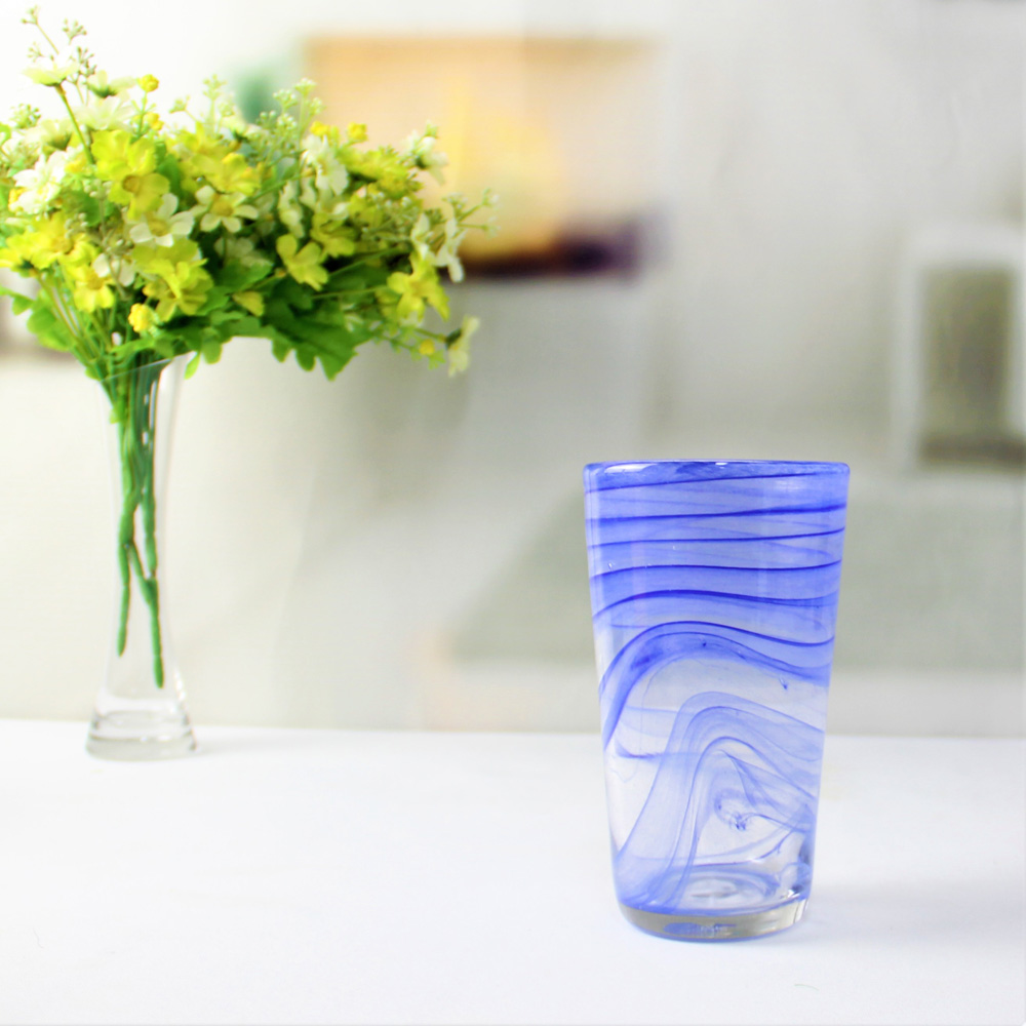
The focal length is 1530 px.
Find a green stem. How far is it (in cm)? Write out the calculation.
Location: (139, 498)
Edges: (132, 368), (157, 685)
Span in the image = √((157 - 132)² + (685 - 368)²) = 318 px
Real span ≈ 15.3 cm
Distance from the camera = focal length × real span / span in the image = 1530 × 15.3 / 318 = 73.6 cm
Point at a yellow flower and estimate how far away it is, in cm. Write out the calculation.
Location: (129, 170)
Edges: (105, 131), (154, 208)
Span in the image = √((154 - 105)² + (208 - 131)²) = 91 px
Real span ≈ 3.9 cm
Distance from the camera = focal length × real span / span in the image = 1530 × 3.9 / 91 = 65.6 cm
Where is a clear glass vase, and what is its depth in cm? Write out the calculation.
Location: (139, 582)
Edges: (139, 757), (142, 363)
Span in the image = √((142 - 139)² + (757 - 363)²) = 394 px
Real span ≈ 19.0 cm
Distance from the camera = focal length × real span / span in the image = 1530 × 19.0 / 394 = 73.8 cm
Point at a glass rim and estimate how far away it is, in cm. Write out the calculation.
Location: (709, 464)
Edges: (584, 468), (846, 464)
Span in the image = √((846 - 584)² + (468 - 464)²) = 262 px
Real span ≈ 8.4 cm
Distance from the camera = focal length × real span / span in the image = 1530 × 8.4 / 262 = 49.1 cm
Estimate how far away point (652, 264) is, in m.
0.827
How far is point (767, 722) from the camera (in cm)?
49.0
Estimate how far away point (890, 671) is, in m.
0.825
